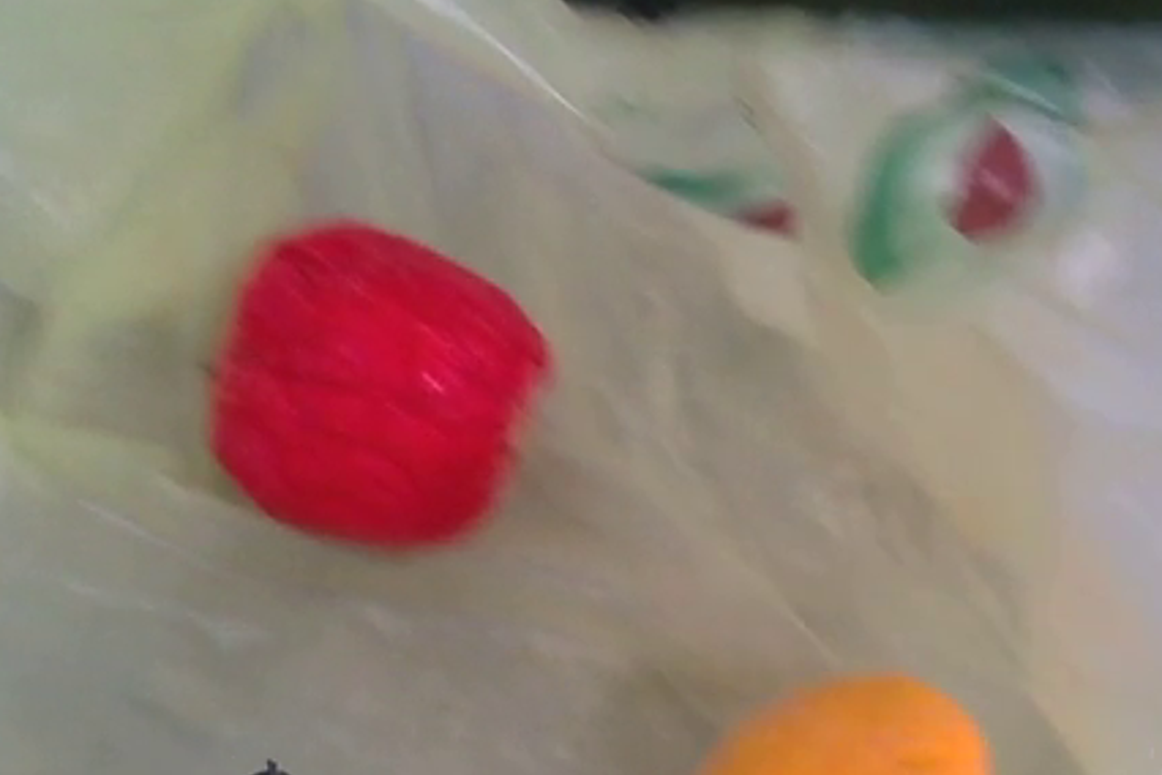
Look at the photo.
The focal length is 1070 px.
Q: To centre the red fruit at (380, 372) in the shot, which way should the camera pan, right or left?
A: Left.
Q: Rotate the picture 90 degrees anticlockwise: which edge, top or bottom, is the red fruit at (380, 372) now closer to?
A: Bottom.
